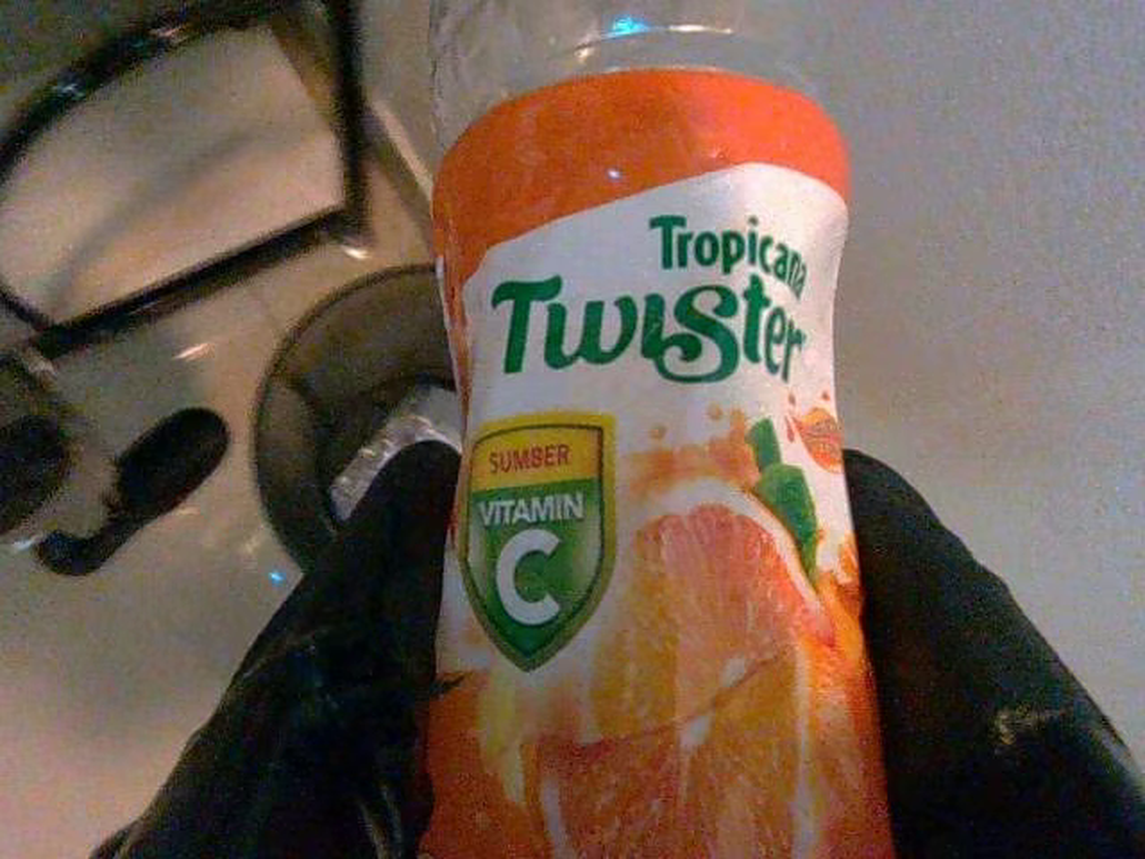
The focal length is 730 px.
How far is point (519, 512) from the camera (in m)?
0.069
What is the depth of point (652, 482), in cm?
6.6
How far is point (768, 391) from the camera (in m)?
0.070
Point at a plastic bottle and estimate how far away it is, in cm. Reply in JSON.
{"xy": [653, 670], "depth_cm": 6.2}
